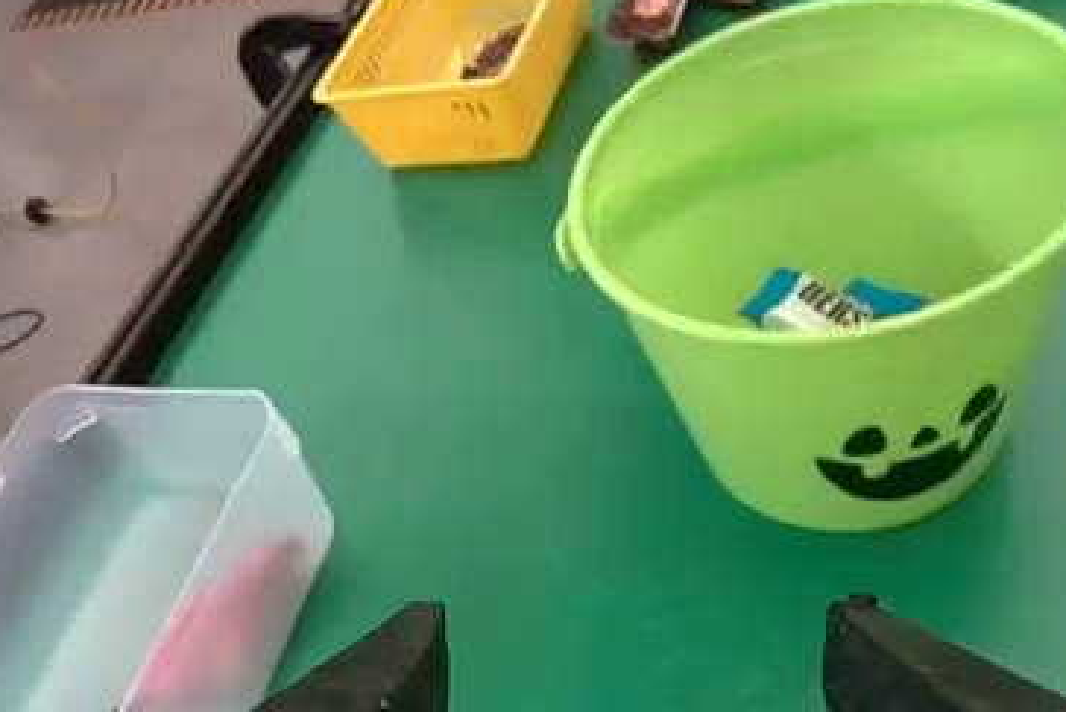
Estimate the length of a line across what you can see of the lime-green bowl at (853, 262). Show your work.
Real size ≈ 14.4 cm
Edges: (593, 130), (1043, 328)
Size in pixels = √((1043 - 593)² + (328 - 130)²) = 492 px
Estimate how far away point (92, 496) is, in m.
0.413
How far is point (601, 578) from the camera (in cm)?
34.0
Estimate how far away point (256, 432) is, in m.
0.371
